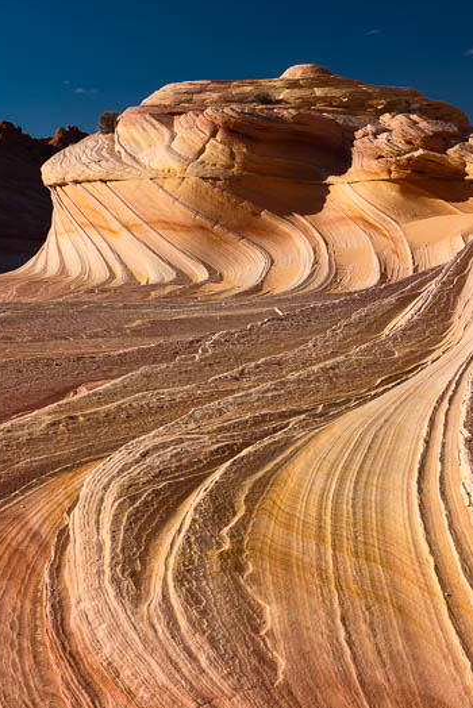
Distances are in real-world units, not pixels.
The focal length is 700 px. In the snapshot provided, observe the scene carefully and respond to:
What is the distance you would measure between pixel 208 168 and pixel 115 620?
14.8m

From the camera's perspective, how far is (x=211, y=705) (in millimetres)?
2341

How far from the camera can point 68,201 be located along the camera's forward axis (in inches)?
703

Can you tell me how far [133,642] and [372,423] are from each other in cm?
262

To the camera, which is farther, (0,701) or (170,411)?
(170,411)

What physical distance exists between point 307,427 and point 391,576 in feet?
5.89

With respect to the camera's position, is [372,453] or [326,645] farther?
[372,453]

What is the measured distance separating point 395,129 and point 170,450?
16.2 metres

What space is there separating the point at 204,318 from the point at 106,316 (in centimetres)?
130

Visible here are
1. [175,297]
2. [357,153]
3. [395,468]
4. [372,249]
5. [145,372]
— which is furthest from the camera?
[357,153]

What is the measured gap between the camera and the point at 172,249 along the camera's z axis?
1473 centimetres

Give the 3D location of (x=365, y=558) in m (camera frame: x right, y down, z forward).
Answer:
(0.60, 0.95, 3.13)

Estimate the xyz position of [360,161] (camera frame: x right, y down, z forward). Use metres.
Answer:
(3.00, -4.58, 17.26)

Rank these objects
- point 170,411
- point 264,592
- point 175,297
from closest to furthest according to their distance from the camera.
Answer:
point 264,592 < point 170,411 < point 175,297

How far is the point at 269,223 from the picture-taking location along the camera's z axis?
15724 mm

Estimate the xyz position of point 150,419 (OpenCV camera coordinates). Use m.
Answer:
(-0.63, 0.49, 5.18)

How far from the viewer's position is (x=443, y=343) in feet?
22.7

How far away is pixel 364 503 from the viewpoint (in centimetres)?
362

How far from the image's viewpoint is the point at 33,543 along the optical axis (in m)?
3.43

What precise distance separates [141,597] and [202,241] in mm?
12651

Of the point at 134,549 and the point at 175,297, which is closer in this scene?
the point at 134,549

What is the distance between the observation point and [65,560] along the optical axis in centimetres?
324

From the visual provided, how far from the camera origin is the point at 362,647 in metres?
2.58
